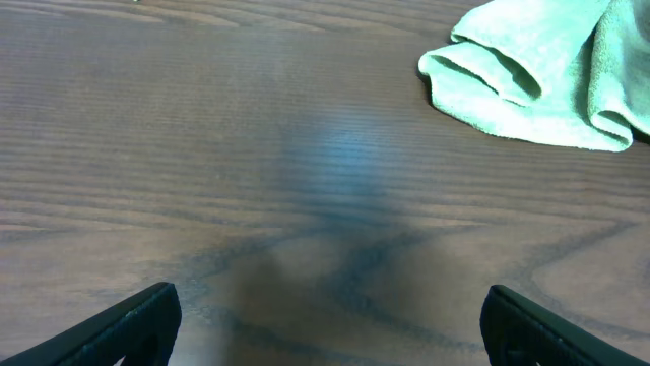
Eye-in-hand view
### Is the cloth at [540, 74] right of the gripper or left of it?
right

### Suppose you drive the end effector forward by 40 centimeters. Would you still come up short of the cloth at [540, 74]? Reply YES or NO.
NO

